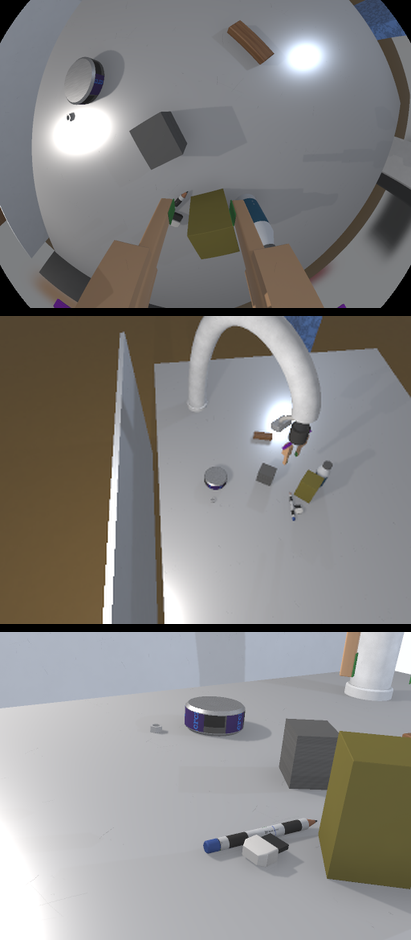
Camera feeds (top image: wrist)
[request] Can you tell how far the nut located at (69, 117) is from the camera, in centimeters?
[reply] approximately 19.3 cm
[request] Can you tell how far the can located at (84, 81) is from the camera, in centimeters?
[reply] approximately 15.4 cm
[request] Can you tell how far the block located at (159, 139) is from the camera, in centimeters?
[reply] approximately 16.4 cm
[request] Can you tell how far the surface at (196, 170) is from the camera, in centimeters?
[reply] approximately 24.0 cm
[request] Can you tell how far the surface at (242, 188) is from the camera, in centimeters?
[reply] approximately 25.4 cm
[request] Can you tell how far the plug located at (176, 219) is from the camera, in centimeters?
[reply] approximately 25.9 cm
